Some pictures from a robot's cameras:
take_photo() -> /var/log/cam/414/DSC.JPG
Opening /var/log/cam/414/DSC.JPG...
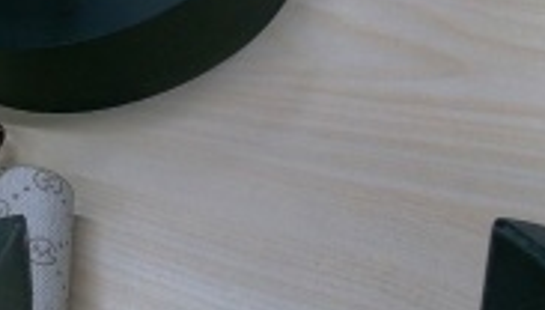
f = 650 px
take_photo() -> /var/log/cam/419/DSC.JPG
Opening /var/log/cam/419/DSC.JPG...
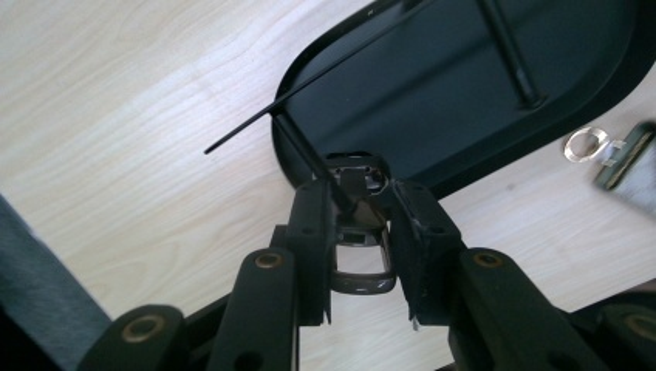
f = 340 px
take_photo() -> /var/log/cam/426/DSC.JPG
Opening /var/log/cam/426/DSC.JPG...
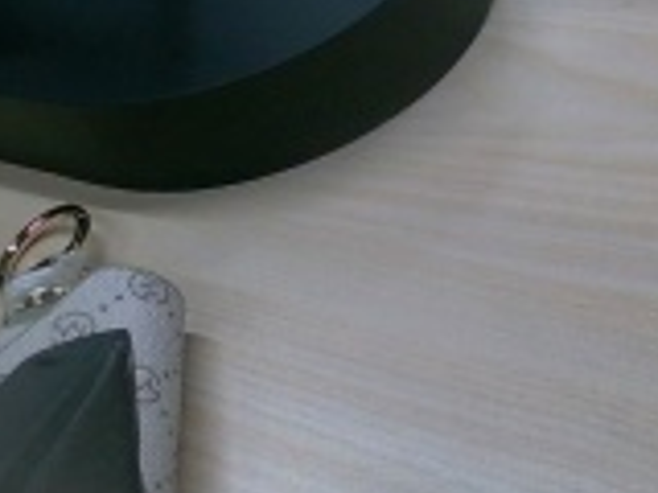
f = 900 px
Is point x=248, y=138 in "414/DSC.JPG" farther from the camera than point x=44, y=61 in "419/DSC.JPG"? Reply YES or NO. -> NO
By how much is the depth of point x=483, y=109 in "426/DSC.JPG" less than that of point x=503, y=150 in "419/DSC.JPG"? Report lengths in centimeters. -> 6.0 cm
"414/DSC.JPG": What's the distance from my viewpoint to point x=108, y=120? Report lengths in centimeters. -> 21.7 cm
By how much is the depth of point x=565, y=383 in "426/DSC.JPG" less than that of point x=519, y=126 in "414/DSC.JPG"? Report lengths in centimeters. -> 2.5 cm
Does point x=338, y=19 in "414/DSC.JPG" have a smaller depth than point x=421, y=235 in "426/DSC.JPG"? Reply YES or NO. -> NO
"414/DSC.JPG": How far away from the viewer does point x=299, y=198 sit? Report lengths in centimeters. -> 18.4 cm
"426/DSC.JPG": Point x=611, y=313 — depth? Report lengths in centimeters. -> 17.2 cm
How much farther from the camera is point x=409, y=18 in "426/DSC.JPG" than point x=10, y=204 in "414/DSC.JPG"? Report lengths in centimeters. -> 4.9 cm
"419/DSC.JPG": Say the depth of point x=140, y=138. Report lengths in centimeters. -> 28.6 cm
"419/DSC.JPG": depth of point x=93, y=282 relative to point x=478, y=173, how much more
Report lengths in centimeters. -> 4.3 cm
